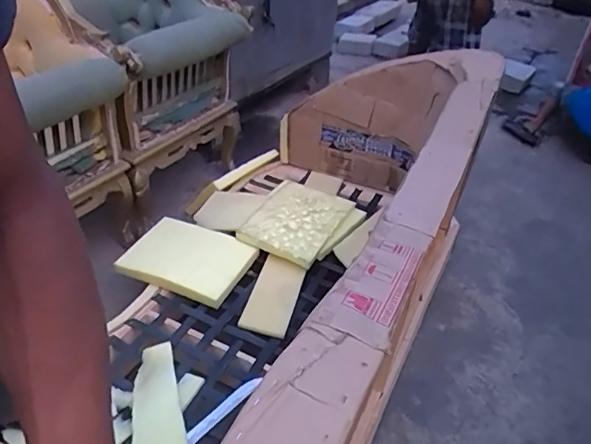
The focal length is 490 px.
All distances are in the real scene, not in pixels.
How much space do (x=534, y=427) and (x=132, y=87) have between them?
1.486 metres

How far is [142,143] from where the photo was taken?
1.589 metres

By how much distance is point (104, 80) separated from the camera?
1341 millimetres

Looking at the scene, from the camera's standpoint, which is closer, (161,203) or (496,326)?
(496,326)

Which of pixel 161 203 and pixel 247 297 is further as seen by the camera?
pixel 161 203

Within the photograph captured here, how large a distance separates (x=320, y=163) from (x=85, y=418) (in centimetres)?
154.9

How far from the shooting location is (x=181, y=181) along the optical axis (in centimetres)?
198.2

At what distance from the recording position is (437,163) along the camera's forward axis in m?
1.109

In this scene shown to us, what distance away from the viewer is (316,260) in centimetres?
147.2

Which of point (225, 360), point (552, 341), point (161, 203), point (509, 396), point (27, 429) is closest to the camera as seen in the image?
point (27, 429)

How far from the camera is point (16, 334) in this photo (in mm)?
326

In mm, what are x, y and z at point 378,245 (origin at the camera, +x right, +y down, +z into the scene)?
(148, 42, 872)

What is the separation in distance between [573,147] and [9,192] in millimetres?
2620

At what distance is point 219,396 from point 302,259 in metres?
0.464

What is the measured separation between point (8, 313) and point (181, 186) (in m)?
1.675

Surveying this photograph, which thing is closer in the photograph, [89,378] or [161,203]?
[89,378]

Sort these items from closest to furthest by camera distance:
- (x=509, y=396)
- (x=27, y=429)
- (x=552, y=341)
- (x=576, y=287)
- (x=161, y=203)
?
1. (x=27, y=429)
2. (x=509, y=396)
3. (x=552, y=341)
4. (x=576, y=287)
5. (x=161, y=203)

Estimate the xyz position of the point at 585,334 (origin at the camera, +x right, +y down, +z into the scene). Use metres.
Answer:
(0.902, 0.351, 1.528)

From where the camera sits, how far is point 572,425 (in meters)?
1.312

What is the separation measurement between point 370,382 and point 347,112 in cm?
125.8

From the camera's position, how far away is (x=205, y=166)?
2.136 meters

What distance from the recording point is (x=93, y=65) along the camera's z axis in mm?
1334

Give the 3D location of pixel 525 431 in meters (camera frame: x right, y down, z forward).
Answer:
(0.614, 0.560, 1.315)
